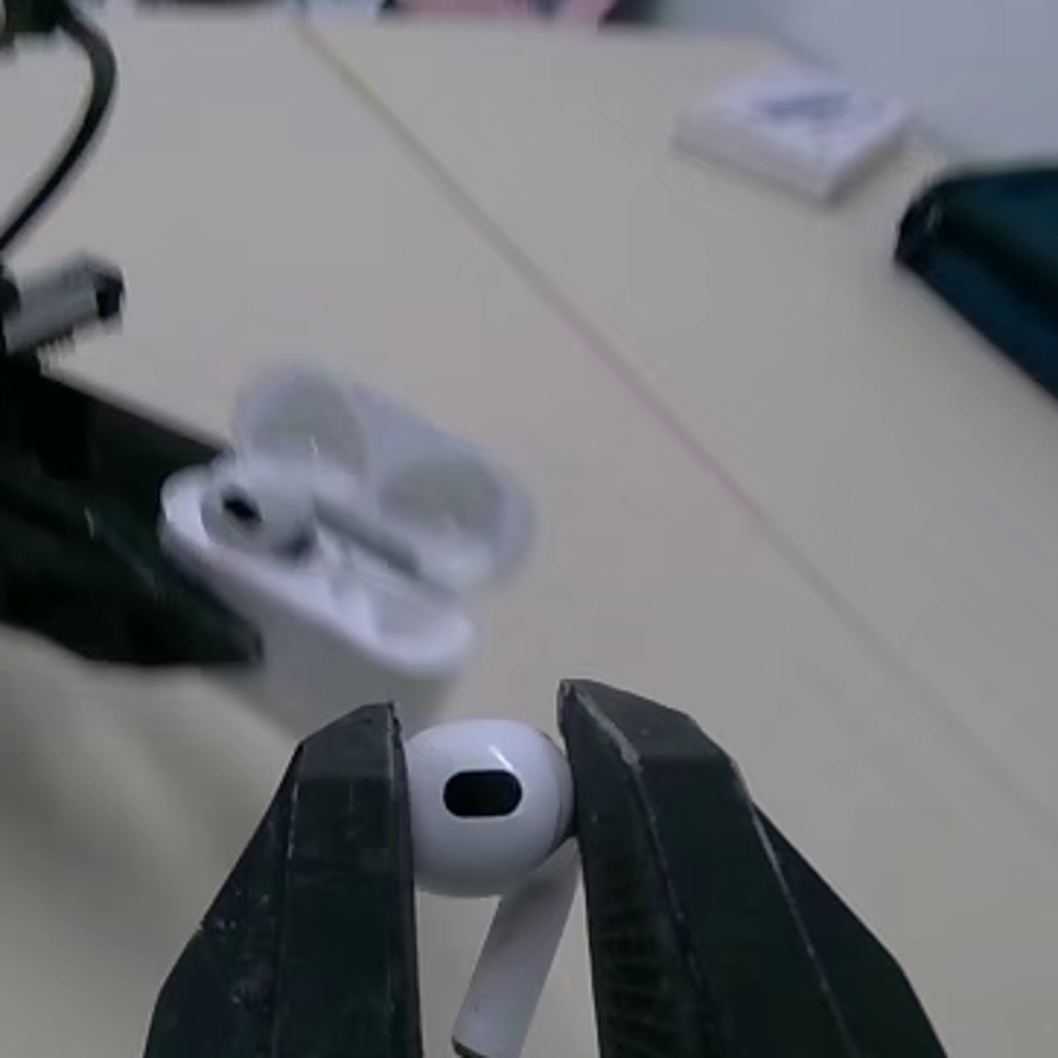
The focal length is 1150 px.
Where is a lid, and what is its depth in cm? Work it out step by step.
Location: (392, 476)
Endpoints: (249, 390), (526, 558)
Size in pixels = √((526 − 249)² + (558 − 390)²) = 324 px
Actual size ≈ 5.2 cm
Distance = focal length × actual size ÷ size in pixels = 1150 × 5.2 ÷ 324 = 18.5 cm
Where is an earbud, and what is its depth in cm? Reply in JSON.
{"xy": [488, 782], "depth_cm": 9.3}
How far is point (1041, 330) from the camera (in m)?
0.51
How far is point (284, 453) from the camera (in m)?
0.18
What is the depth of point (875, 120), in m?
0.67
